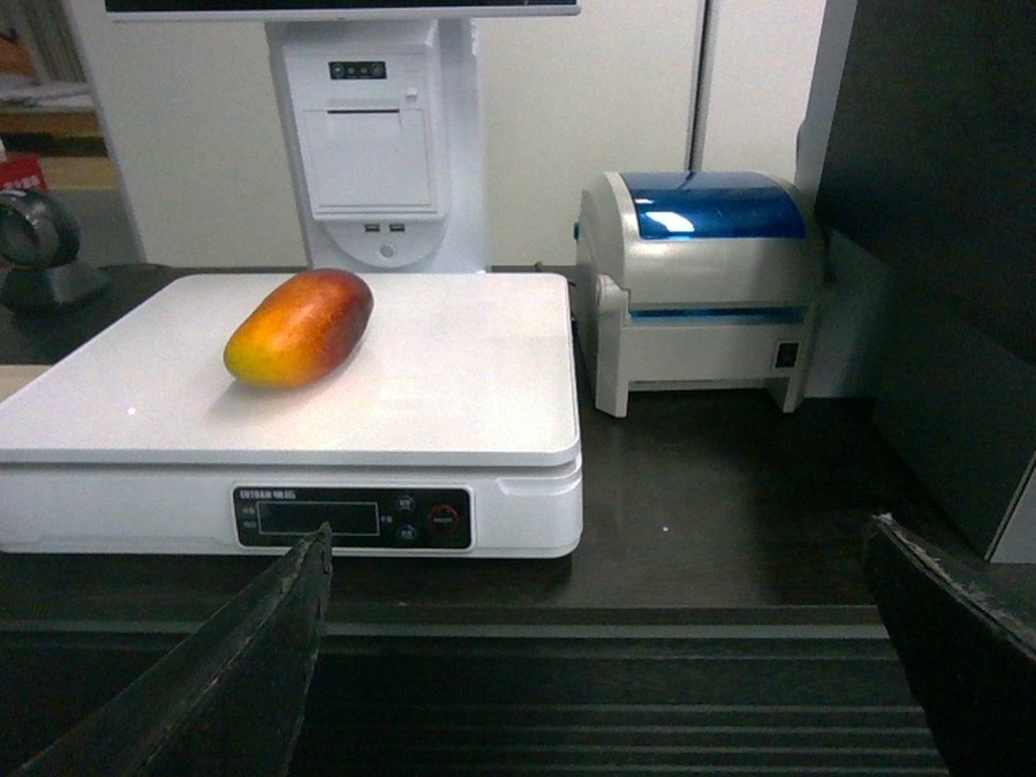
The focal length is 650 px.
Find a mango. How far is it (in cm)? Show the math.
Position in the image: (300, 329)
Edges: (267, 297), (337, 367)
Size in pixels = sqrt((337 - 267)^2 + (367 - 297)^2) = 99 px
Actual size ≈ 5.8 cm
Depth = focal length * actual size / size in pixels = 650 * 5.8 / 99 = 38.1 cm
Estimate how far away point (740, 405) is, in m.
0.552
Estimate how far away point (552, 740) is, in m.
0.423
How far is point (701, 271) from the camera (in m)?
0.474
